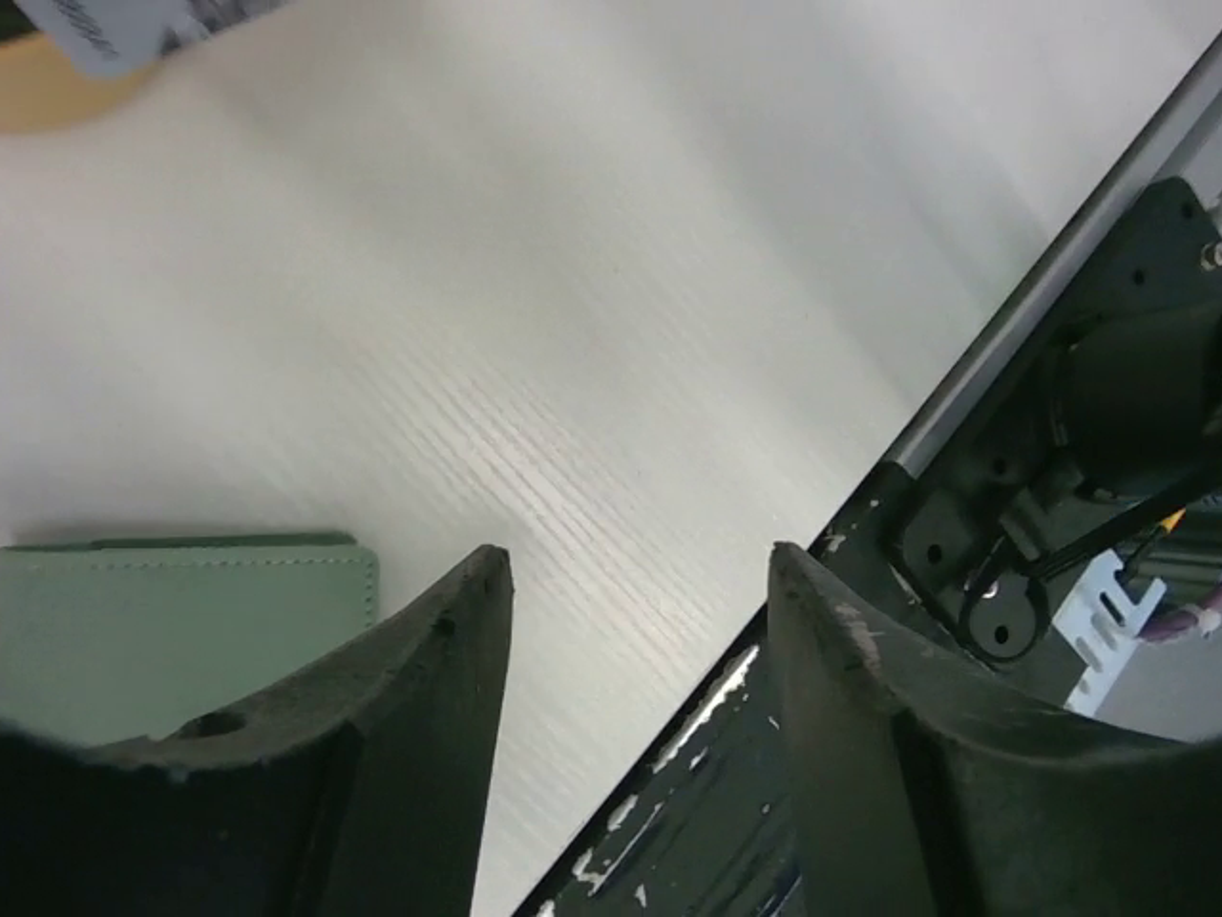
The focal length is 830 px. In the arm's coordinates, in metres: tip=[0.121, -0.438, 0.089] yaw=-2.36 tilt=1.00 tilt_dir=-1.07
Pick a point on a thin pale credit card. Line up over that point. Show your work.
Thin pale credit card: at (115, 37)
Spot straight below the gripper: (525, 547)
Offset right in the image ≈ -0.082 m
Offset up in the image ≈ 0.076 m
Image right, in the arm's axes = (cos(yaw), sin(yaw)) = (cos(-2.36), sin(-2.36)) = (-0.710, -0.704)
Image up, in the arm's axes = (-sin(yaw), cos(yaw)) = (0.704, -0.710)
Move = offset right * image right + offset up * image up = -0.082 * (-0.710, -0.704) + 0.076 * (0.704, -0.710) = (0.112, 0.004) m
Goal = tip + move = (0.121, -0.438) + (0.112, 0.004) = (0.233, -0.434) m
Length of the move = sqrt(0.112^2 + 0.004^2) = 0.112 m
Lined up to begin with (within 0.02 m)? 0.112 >= 0.02, so no
